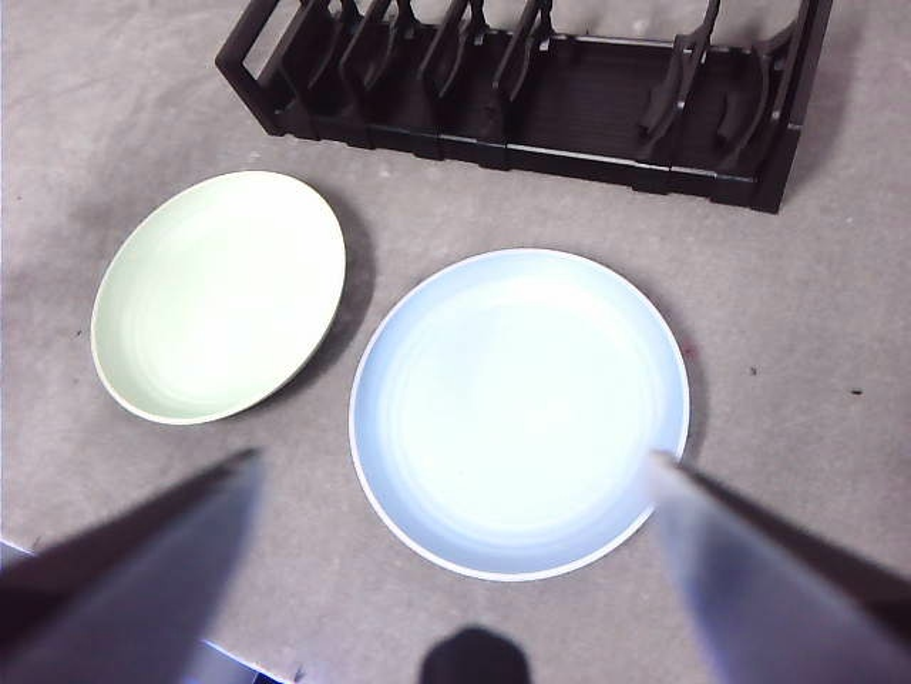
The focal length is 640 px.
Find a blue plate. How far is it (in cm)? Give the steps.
Location: (520, 405)
Endpoints: (349, 415), (689, 415)
Span in pixels = 689 - 349 = 340 px
Actual span ≈ 20.3 cm
Depth = focal length · actual span / span in pixels = 640 · 20.3 / 340 = 38.2 cm
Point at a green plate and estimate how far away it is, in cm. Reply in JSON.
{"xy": [217, 292], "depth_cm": 49.2}
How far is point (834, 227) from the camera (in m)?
0.394
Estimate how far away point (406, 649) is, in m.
0.360
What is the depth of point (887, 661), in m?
0.072
